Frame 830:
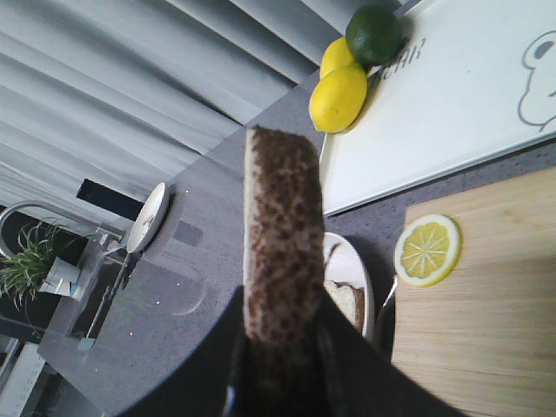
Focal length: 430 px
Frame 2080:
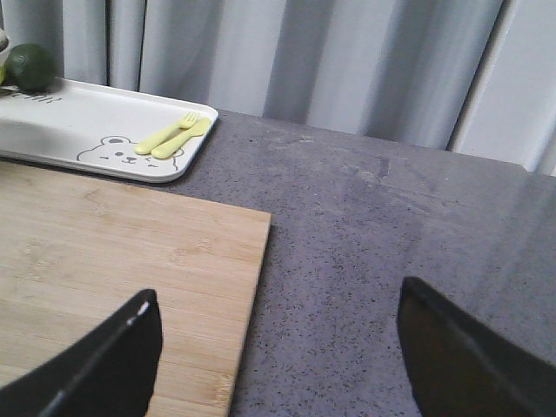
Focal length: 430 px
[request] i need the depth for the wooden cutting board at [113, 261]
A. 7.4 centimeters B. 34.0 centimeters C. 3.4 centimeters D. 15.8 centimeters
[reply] B.
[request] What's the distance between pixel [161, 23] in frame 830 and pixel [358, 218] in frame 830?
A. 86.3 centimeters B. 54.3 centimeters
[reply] B.
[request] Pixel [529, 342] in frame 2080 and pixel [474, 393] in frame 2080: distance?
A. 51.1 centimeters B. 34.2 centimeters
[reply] B.
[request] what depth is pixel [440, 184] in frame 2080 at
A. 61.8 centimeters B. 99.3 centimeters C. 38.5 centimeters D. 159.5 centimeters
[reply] A.
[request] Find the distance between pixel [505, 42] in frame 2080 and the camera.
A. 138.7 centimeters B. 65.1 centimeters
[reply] B.
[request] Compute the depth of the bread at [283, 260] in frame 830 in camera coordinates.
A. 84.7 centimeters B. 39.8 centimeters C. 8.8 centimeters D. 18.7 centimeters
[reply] C.
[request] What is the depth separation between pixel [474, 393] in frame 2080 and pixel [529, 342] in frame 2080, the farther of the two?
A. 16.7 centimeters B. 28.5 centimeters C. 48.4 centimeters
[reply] B.
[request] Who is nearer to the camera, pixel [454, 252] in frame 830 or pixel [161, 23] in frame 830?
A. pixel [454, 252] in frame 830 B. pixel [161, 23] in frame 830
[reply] A.
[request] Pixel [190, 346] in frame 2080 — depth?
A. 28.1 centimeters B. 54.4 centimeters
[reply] A.
